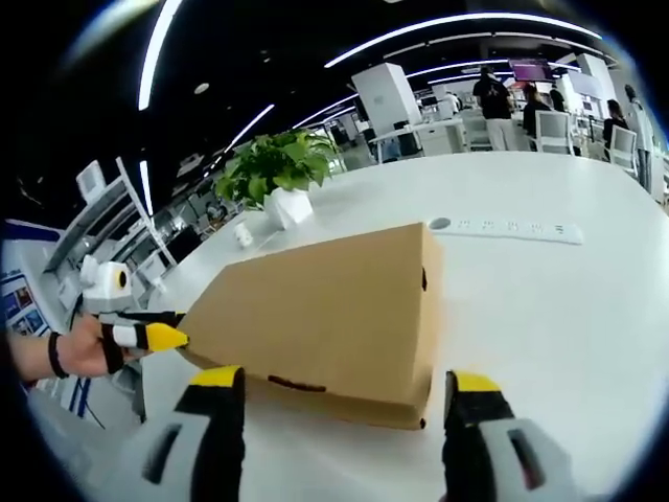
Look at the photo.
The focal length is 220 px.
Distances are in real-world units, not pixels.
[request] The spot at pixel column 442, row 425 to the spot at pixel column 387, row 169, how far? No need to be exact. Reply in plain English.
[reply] 87 cm or so.
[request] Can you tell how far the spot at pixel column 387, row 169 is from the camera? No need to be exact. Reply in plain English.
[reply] Around 82 cm.
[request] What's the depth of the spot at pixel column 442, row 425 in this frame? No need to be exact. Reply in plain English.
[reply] Roughly 12 cm from the viewpoint.
